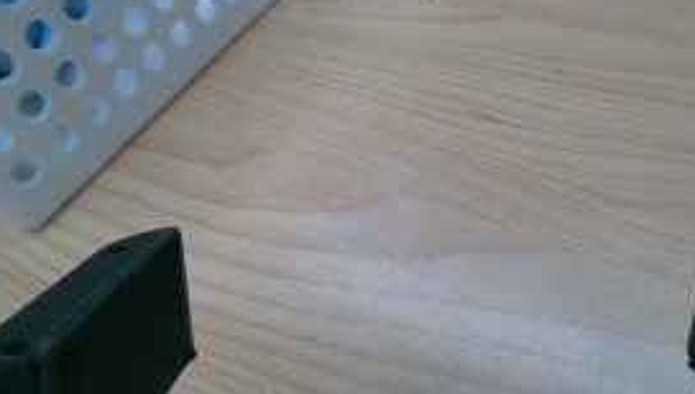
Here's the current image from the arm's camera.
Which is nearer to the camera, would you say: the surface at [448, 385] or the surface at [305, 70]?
the surface at [448, 385]
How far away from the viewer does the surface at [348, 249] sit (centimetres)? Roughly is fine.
17 cm
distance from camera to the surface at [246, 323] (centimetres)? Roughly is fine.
16 cm
